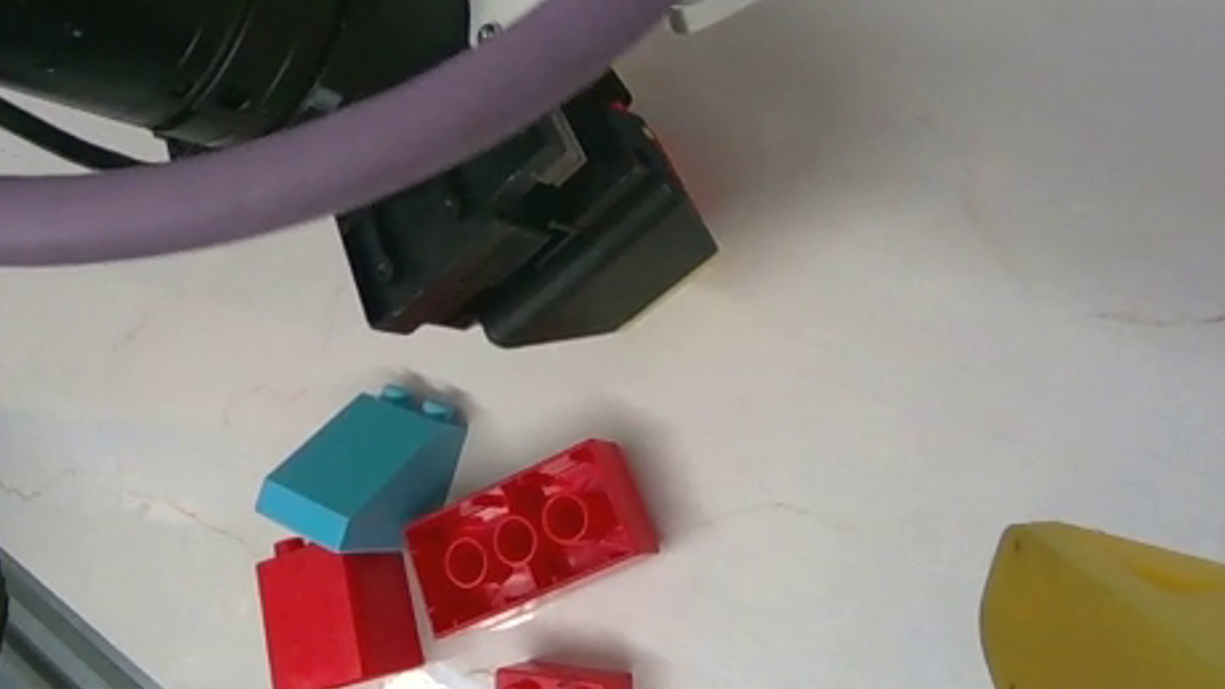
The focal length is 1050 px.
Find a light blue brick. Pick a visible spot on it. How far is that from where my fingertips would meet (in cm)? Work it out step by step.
Where the fingertips would meet: pixel (488, 568), depth ≈ 9.4 cm
Light blue brick: pixel (376, 472), depth ≈ 29.2 cm
Ahead = object depth - fingertip depth = 29.2 - 9.4 = 19.8 cm
Right of the fingertips ≈ -2.9 cm
Down from the fingertips ≈ 4.4 cm
Distance = √(ahead² + right² + down²) = √(19.8² + (-2.9)² + 4.4²) = 20.5 cm
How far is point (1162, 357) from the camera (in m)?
0.238
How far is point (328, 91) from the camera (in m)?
0.194
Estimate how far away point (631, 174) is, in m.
0.220
